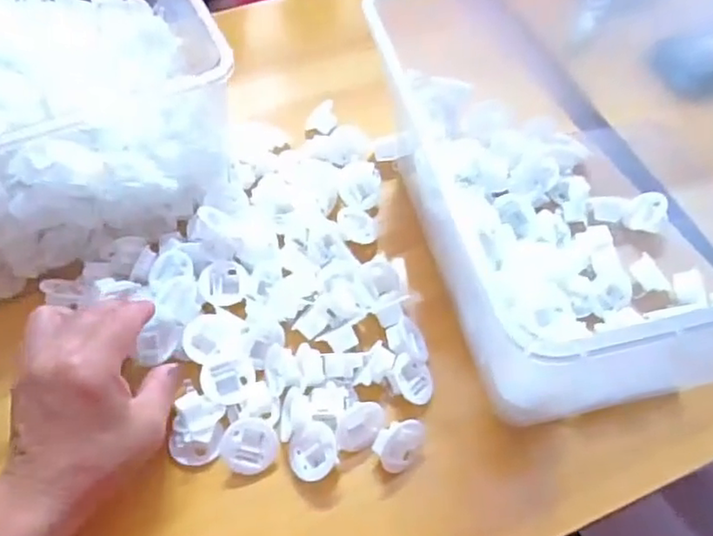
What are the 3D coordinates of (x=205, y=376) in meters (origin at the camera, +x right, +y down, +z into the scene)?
(-0.094, 0.067, 0.398)

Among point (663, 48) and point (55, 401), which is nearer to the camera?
point (55, 401)

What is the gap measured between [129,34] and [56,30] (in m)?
0.051

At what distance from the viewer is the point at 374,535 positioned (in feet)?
1.197

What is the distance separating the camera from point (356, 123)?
1.858 ft

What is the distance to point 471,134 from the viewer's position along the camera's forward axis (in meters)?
0.482

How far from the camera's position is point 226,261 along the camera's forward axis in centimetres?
44.3

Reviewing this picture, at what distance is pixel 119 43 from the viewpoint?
478 mm

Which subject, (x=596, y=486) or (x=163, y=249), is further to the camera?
(x=163, y=249)

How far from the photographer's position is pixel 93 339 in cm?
34.8

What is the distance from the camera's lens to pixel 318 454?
0.375m

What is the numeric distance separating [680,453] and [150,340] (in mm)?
336

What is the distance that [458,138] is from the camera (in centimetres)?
47.0

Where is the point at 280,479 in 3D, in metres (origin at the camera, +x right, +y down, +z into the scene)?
(-0.046, 0.127, 0.383)

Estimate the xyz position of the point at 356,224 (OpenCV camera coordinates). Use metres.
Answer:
(0.000, -0.033, 0.484)

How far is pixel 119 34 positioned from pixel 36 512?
343mm

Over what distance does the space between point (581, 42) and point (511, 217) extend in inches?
12.03

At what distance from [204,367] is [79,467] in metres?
0.097

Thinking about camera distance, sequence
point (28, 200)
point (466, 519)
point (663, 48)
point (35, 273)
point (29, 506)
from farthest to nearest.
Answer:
point (663, 48) > point (35, 273) > point (28, 200) > point (466, 519) > point (29, 506)

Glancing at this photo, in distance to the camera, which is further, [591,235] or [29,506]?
[591,235]

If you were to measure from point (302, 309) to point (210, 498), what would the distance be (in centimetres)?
13.5

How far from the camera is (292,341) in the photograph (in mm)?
428

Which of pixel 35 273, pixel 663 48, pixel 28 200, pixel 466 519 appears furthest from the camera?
pixel 663 48
